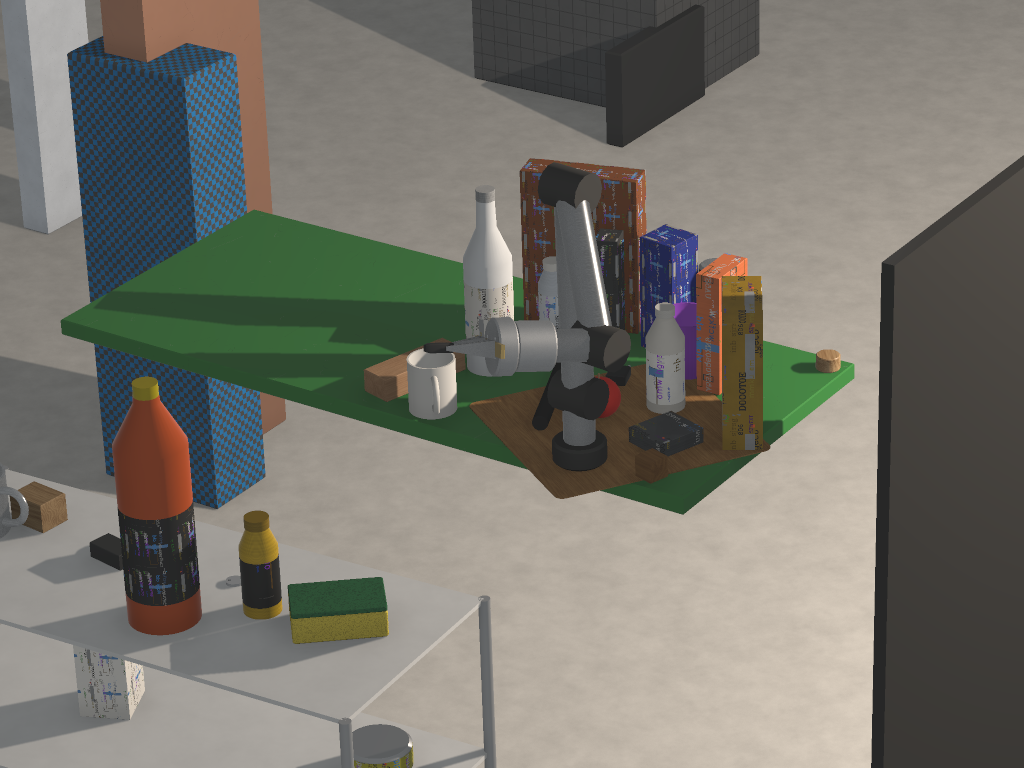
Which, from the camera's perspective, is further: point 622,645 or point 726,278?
point 622,645

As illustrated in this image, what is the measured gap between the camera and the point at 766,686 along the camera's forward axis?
5.949 metres

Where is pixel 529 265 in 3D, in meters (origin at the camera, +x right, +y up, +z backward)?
(0.028, 0.189, -5.493)

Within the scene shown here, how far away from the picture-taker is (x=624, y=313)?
17.927 feet

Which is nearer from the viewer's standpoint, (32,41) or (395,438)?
(395,438)

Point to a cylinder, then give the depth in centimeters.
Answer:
[828,361], 533.2 centimeters

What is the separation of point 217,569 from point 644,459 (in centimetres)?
100.8

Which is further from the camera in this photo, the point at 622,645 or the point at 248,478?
the point at 248,478

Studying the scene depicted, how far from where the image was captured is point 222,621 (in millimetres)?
4084

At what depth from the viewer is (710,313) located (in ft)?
17.153

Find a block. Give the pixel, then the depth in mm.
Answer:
(651, 465), 5023 mm

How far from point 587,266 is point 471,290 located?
0.494 metres

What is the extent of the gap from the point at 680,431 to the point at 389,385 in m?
0.473

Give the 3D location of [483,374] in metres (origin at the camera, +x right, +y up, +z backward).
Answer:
(-0.044, 0.015, -5.369)

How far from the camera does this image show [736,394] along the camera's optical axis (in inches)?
199.92

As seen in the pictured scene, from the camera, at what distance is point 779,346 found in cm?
543.1

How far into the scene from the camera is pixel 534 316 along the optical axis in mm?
5531

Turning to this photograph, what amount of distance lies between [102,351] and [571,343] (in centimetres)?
197.2

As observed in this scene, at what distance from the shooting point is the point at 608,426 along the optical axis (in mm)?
5201
